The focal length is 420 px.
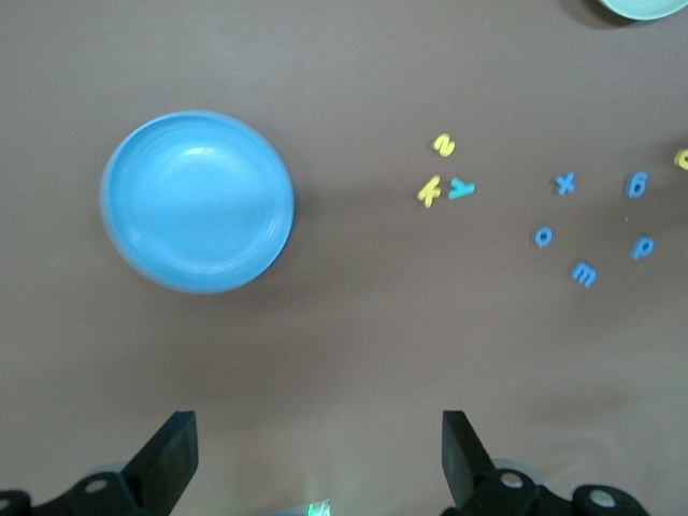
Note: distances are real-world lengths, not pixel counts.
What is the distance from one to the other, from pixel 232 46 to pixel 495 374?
56.7cm

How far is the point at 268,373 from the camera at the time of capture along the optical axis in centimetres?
56.5

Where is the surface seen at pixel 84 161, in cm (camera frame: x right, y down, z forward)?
(-28.3, -10.9, 44.4)

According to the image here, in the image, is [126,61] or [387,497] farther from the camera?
[387,497]

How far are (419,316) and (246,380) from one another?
0.827 ft

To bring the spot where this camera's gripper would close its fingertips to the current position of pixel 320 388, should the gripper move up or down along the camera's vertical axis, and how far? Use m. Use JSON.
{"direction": "down", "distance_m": 0.115}

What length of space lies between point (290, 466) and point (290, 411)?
99mm

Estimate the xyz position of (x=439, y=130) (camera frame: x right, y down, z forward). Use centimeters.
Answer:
(11.1, -16.0, 50.3)

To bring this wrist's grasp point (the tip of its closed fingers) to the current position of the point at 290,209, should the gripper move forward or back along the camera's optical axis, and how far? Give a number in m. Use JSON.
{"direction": "forward", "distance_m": 0.314}

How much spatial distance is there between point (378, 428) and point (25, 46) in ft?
2.061

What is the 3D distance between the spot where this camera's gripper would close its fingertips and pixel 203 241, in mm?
368

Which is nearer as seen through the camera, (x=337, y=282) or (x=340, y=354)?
(x=337, y=282)

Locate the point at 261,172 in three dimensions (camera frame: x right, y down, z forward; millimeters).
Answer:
(-97, -102, 471)

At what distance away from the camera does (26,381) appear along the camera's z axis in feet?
1.663

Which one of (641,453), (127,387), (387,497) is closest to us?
(127,387)

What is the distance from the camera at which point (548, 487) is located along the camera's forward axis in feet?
2.435

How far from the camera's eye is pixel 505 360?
2.078 feet

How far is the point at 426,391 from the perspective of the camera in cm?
62.4

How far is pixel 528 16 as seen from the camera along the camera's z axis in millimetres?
480

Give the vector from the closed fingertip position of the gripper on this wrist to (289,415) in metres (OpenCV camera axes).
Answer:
(-0.072, 0.156, 0.428)

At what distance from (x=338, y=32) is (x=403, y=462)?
2.016 feet

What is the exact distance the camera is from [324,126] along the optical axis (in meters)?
0.478

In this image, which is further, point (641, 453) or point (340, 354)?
point (641, 453)

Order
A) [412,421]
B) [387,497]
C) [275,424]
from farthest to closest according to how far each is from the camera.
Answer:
[387,497]
[412,421]
[275,424]

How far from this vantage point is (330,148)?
487 millimetres

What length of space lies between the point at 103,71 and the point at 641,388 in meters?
0.905

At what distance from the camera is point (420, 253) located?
1.806 ft
